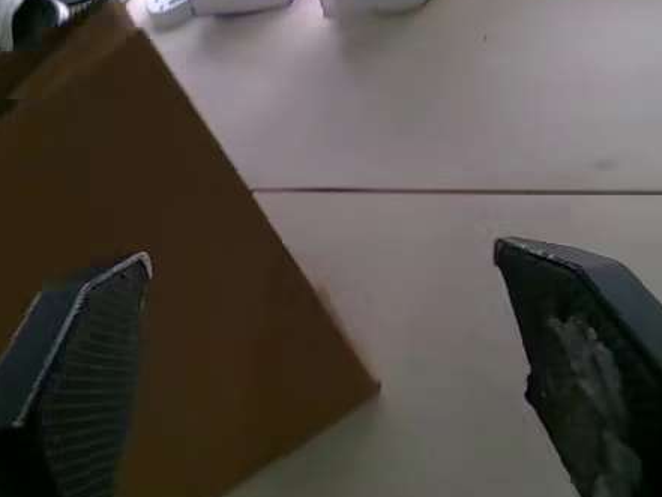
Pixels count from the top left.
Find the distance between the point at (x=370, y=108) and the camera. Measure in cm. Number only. 34.5
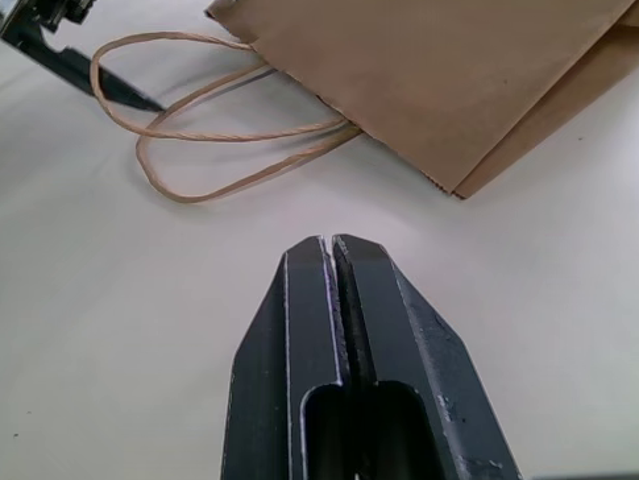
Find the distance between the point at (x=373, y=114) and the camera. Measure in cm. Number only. 23.0
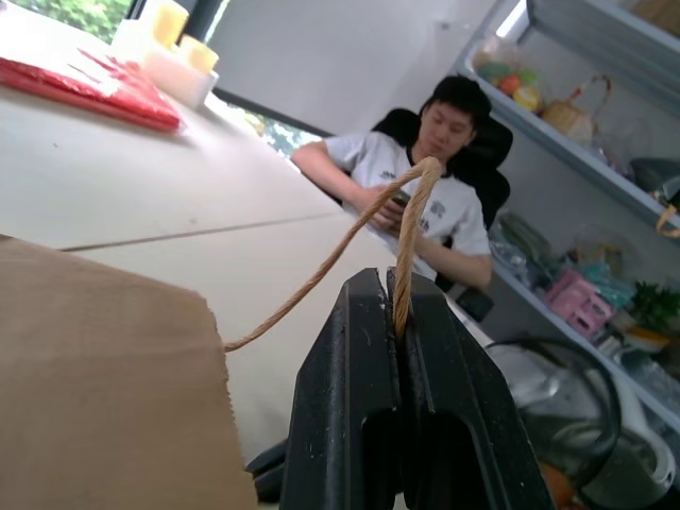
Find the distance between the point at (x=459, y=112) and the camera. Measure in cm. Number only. 104.0
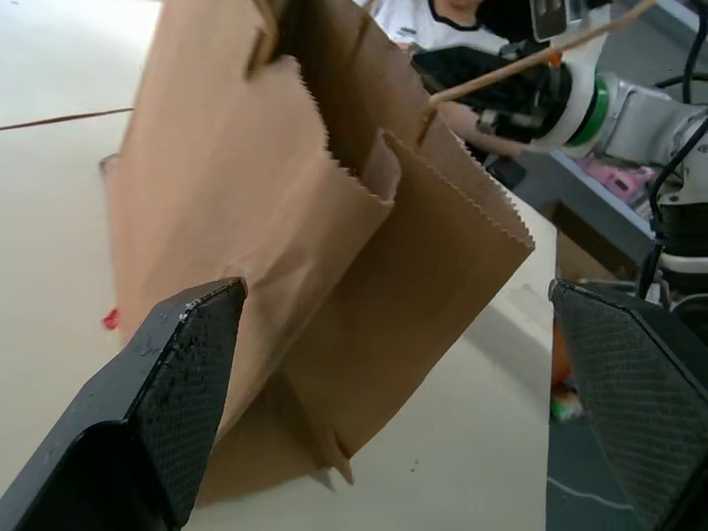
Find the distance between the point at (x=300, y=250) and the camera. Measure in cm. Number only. 9.4
